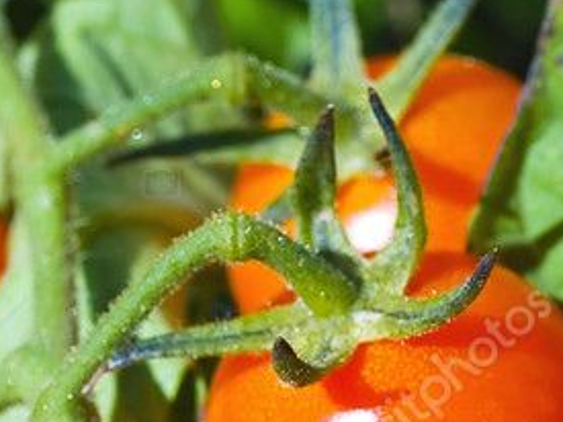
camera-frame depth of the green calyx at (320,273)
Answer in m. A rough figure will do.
The camera sees the green calyx at (320,273) at a depth of 0.24 m.
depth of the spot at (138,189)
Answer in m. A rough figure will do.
The camera sees the spot at (138,189) at a depth of 0.29 m.
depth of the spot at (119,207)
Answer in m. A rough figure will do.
The camera sees the spot at (119,207) at a depth of 0.28 m.
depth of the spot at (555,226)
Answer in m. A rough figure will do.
The camera sees the spot at (555,226) at a depth of 0.27 m.
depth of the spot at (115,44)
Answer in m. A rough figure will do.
The camera sees the spot at (115,44) at a depth of 0.29 m.
